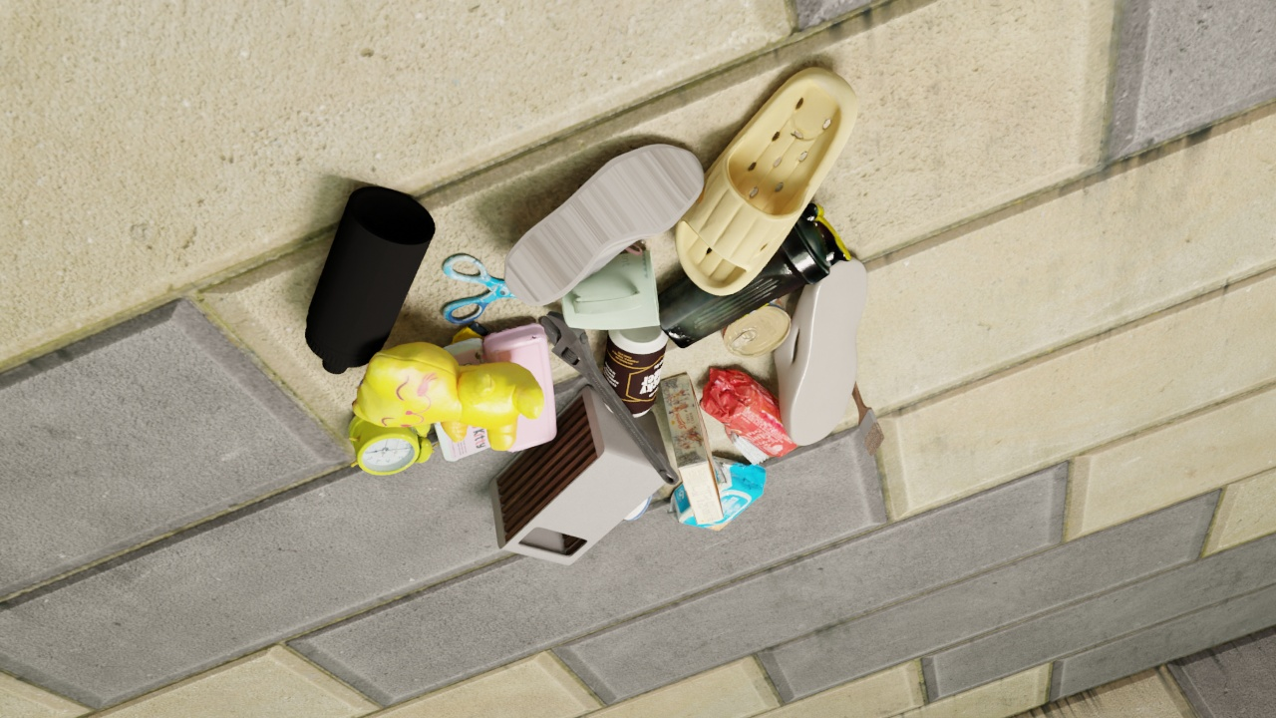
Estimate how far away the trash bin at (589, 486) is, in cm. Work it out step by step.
Edges: (499, 544), (627, 432)
True size across the line of sight ≈ 22.8 cm
Apparent size = √((627 - 499)² + (544 - 432)²) = 170 px
Focal length ≈ 910 px
Depth = focal length × true size / apparent size = 910 × 22.8 / 170 = 122.0 cm
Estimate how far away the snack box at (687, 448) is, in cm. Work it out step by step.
Edges: (677, 374), (707, 524)
True size across the line of sight ≈ 20.2 cm
Apparent size = √((707 - 677)² + (524 - 374)²) = 153 px
Depth = focal length × true size / apparent size = 910 × 20.2 / 153 = 120.1 cm
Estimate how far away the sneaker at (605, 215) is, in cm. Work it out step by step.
Edges: (505, 282), (698, 158)
True size across the line of sight ≈ 23.9 cm
Apparent size = √((698 - 505)² + (282 - 158)²) = 229 px
Depth = focal length × true size / apparent size = 910 × 23.9 / 229 = 95.0 cm
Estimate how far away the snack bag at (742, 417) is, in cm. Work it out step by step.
Edges: (709, 368), (795, 448)
True size across the line of sight ≈ 15.9 cm
Apparent size = √((795 - 709)² + (448 - 368)²) = 117 px
Depth = focal length × true size / apparent size = 910 × 15.9 / 117 = 123.7 cm
